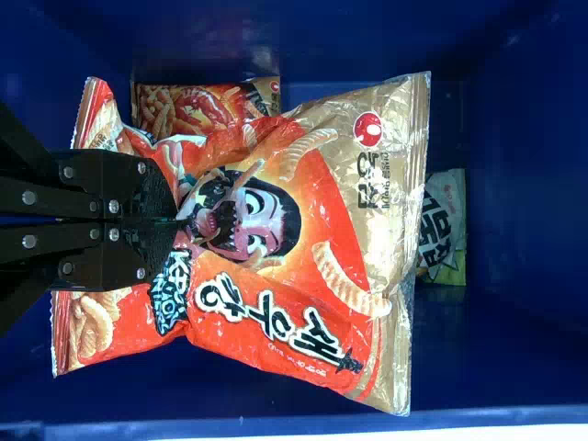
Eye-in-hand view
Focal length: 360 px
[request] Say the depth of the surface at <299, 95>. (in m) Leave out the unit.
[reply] 0.286
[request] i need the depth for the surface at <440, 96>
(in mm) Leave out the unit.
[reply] 287
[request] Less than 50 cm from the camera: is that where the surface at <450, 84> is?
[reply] yes
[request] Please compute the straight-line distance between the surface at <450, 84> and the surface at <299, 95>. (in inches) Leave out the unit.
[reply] 4.8
